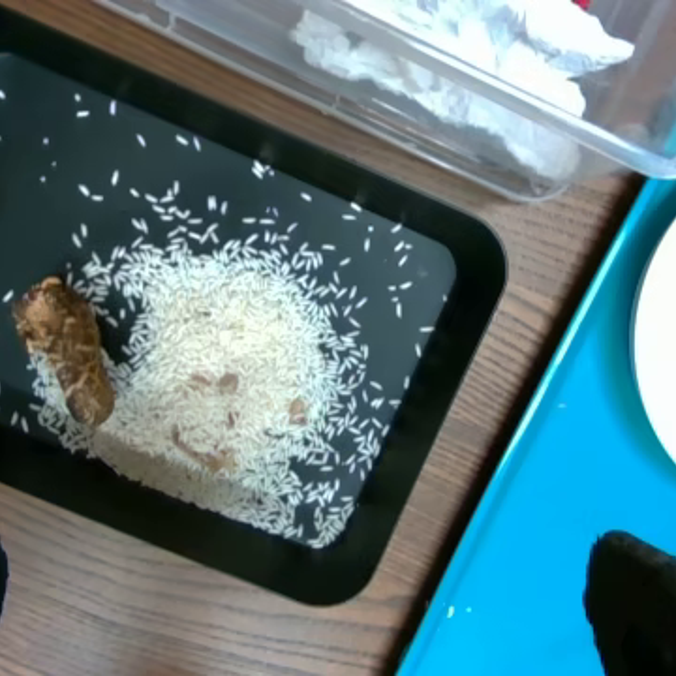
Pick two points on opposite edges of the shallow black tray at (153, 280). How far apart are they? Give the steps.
True size ≈ 19.7 cm
Opposite edges: (62, 506), (224, 108)
Size in pixels = √((224 − 62)² + (506 − 108)²) = 430 px
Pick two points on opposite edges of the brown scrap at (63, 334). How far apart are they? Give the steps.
True size ≈ 6.4 cm
Opposite edges: (31, 287), (112, 407)
Size in pixels = √((112 − 31)² + (407 − 287)²) = 145 px
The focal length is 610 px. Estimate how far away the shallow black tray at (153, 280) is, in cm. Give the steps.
Depth = focal length × true size ÷ size in pixels = 610 × 19.7 ÷ 430 = 27.9 cm
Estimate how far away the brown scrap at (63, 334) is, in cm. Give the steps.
Depth = focal length × true size ÷ size in pixels = 610 × 6.4 ÷ 145 = 26.9 cm
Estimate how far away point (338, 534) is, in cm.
30.9
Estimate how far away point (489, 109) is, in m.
0.260
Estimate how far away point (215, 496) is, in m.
0.301
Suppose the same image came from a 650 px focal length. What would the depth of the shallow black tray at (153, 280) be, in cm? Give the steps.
Depth = focal length × true size ÷ size in pixels = 650 × 19.7 ÷ 430 = 29.8 cm
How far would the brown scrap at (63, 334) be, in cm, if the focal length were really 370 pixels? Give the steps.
Depth = focal length × true size ÷ size in pixels = 370 × 6.4 ÷ 145 = 16.3 cm
